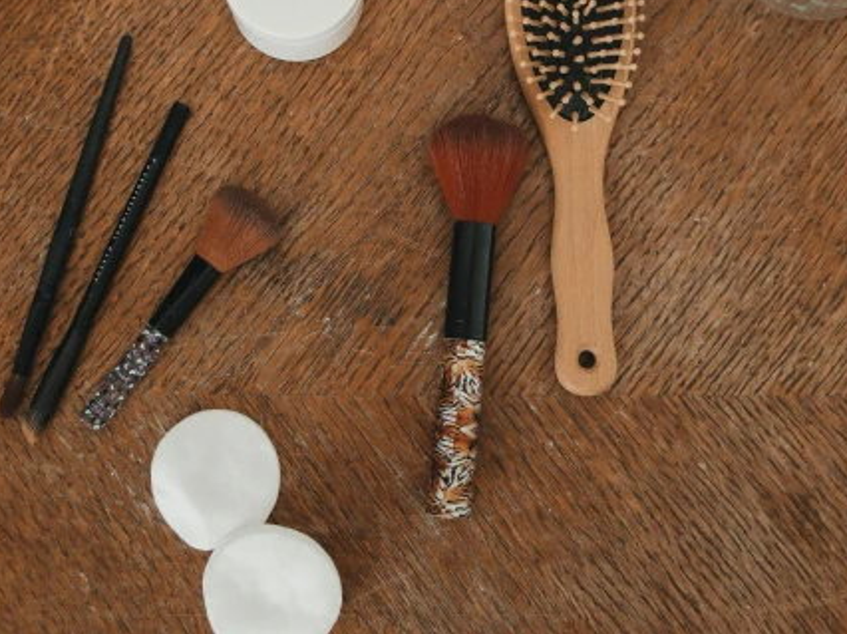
### Using depth, how far is the wooden hairbrush @ x=577, y=94 from the makeup brush with black handle @ x=474, y=211?
About 70 millimeters

### Could you work out the distance between point x=221, y=318 and point x=593, y=489?
About 178 millimeters

### If you measured straight from point x=549, y=464 to point x=513, y=436 with a ruler, what would you get?
About 19 millimeters

### Under 300 millimeters from the camera, the makeup brush with black handle @ x=474, y=211? Write 1 for yes and 0 for no.
0

### Let me know the depth of point x=549, y=464.
About 670 millimeters

